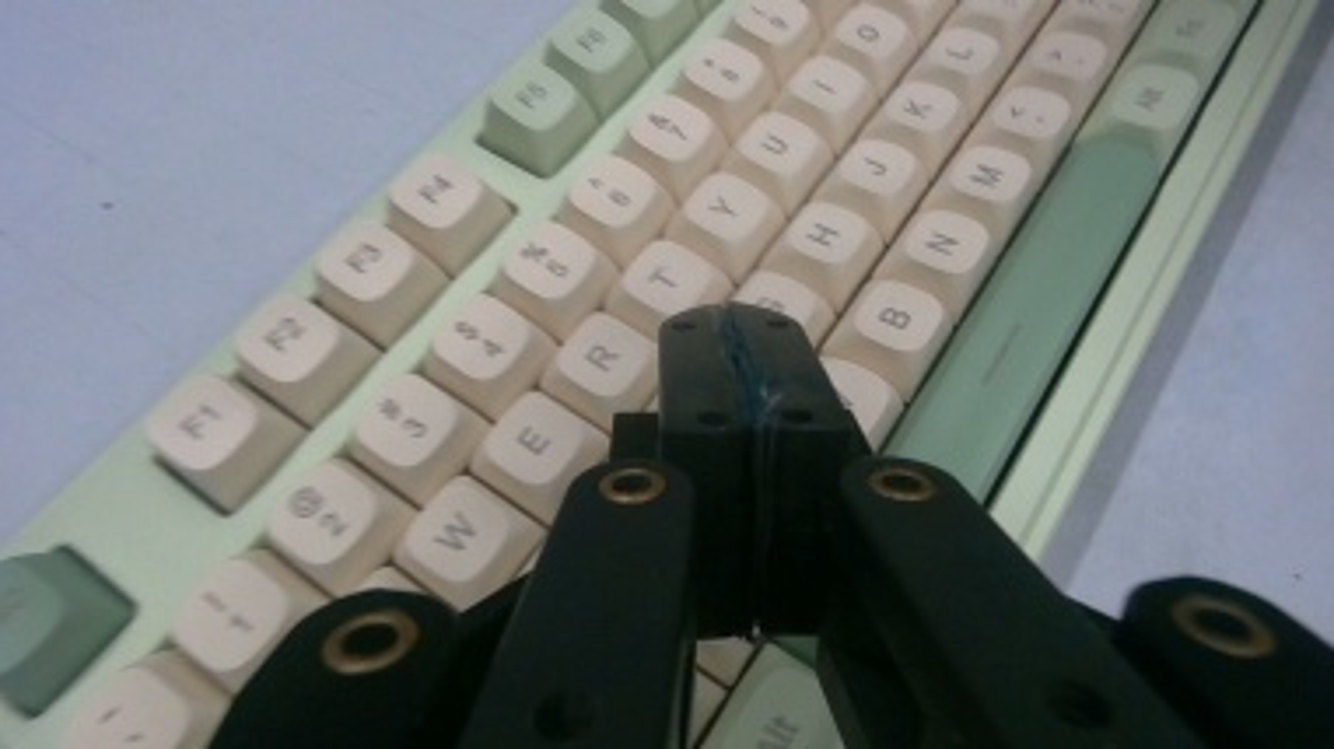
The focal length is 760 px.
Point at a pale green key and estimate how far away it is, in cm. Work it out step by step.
Position in the image: (540, 117)
Edges: (497, 84), (568, 155)
Size in pixels = √((568 − 497)² + (155 − 84)²) = 100 px
True size ≈ 2.0 cm
Depth = focal length × true size / size in pixels = 760 × 2.0 / 100 = 15.2 cm
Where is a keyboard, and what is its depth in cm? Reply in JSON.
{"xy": [926, 173], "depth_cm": 14.8}
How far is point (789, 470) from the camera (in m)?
0.08
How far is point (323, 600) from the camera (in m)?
0.12
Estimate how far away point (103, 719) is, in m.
0.10
